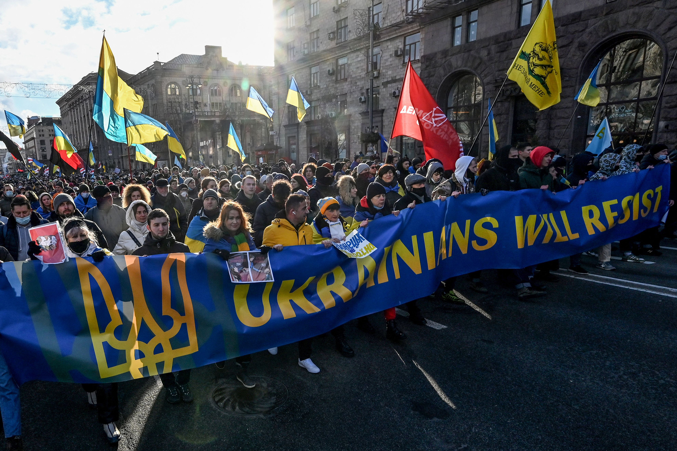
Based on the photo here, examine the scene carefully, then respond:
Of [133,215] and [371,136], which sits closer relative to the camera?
[133,215]

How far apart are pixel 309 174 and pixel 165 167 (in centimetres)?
1382

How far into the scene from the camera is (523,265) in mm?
5309

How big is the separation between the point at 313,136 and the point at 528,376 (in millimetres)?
34727

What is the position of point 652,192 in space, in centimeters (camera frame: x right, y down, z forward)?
(525, -55, 654)

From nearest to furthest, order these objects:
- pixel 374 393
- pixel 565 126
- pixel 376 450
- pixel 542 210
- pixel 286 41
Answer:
pixel 376 450 → pixel 374 393 → pixel 542 210 → pixel 565 126 → pixel 286 41

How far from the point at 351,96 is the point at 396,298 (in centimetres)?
2939

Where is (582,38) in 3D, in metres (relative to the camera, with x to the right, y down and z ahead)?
(9.26, -7.11, 14.83)

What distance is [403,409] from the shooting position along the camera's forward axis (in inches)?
126

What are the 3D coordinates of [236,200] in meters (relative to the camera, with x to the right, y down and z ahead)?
(-1.70, -0.41, 6.52)

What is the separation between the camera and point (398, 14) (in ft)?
86.7

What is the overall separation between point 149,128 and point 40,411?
8.90 meters

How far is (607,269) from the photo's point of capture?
259 inches

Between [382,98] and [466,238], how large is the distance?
82.8ft

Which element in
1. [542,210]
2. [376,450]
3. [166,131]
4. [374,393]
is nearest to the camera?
[376,450]

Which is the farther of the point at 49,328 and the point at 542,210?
the point at 542,210

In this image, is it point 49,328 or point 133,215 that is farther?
point 133,215

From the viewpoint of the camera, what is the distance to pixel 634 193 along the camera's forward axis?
6297 millimetres

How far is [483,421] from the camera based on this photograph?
9.87ft

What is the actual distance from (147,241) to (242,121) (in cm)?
5310

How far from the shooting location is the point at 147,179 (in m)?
16.9

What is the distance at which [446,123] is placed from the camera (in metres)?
7.56

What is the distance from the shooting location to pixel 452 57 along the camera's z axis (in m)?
20.1
